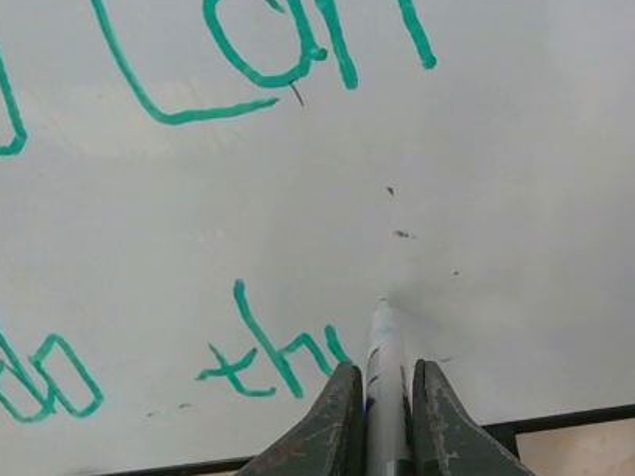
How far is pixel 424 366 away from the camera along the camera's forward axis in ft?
0.441

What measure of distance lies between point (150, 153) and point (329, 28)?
0.200 ft

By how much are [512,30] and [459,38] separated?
1.3 centimetres

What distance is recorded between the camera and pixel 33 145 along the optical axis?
0.651ft

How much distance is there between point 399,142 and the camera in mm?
179

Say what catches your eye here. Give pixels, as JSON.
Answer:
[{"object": "marker", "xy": [382, 349]}]

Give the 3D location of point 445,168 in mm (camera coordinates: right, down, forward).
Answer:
(35, -19, 180)

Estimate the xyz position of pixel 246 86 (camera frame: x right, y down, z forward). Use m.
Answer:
(-0.017, -0.039, 0.179)

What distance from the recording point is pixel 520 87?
0.166 metres

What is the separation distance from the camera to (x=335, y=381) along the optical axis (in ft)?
0.404

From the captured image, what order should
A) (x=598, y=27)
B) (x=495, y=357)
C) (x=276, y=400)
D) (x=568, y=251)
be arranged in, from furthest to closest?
(x=276, y=400) > (x=495, y=357) > (x=568, y=251) > (x=598, y=27)

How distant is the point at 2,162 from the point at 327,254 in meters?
0.094

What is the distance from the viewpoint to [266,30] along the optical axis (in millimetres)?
172

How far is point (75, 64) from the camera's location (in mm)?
185

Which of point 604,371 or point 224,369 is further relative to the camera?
point 224,369

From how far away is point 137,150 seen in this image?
19.3cm

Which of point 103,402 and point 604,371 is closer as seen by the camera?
point 604,371

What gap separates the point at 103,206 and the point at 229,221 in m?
0.037
